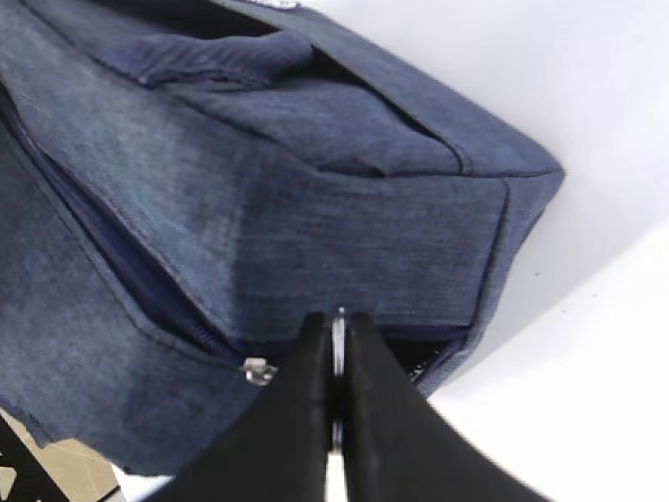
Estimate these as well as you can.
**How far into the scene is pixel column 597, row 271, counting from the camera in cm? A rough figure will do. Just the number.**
23

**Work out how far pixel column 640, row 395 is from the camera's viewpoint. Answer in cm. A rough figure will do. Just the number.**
22

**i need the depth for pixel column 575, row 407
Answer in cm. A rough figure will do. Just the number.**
23

